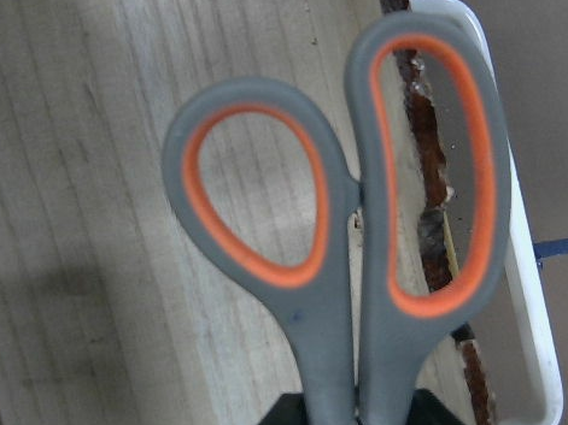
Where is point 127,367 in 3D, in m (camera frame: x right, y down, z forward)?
(-0.064, 0.063, 0.231)

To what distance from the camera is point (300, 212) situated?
23.1cm

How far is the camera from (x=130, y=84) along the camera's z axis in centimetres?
22.5

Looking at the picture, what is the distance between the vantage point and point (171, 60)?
225 millimetres

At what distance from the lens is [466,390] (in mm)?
171

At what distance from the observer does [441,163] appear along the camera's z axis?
0.16 meters

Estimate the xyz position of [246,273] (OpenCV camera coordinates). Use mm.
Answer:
(-8, 14, 125)

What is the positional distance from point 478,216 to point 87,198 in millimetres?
158

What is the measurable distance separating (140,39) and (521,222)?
160mm

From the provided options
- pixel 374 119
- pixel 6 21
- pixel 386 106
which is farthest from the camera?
pixel 6 21

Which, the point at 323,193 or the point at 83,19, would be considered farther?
the point at 83,19

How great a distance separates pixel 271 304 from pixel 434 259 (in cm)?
7.4

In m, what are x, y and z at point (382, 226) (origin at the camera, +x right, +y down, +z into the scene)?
(0.022, 0.003, 0.121)

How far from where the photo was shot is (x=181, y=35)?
8.84 inches

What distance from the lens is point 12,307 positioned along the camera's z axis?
22.8cm

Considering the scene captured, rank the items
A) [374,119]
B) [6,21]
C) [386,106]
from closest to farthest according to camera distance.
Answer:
[374,119], [386,106], [6,21]

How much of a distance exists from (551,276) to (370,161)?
28.1cm

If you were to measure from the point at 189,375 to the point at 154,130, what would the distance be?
101 mm

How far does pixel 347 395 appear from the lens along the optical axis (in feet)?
0.42

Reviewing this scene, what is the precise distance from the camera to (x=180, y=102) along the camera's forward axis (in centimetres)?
22.6

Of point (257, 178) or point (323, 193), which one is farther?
point (257, 178)

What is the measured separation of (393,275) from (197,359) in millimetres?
133
